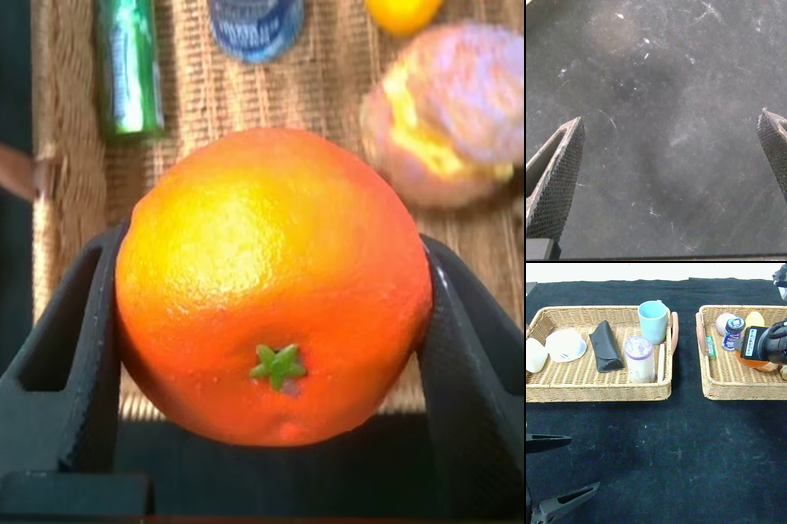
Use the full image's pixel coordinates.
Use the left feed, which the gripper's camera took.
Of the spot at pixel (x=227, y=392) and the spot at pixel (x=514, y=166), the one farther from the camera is the spot at pixel (x=514, y=166).
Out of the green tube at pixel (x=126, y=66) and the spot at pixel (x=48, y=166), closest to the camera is the spot at pixel (x=48, y=166).
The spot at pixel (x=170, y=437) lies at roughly 24.0 centimetres from the camera.
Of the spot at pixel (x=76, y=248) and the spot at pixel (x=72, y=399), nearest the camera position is the spot at pixel (x=72, y=399).
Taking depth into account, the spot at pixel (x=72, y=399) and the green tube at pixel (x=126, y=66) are 20.0 centimetres apart.
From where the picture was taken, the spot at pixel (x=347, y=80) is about 25.3 centimetres away.
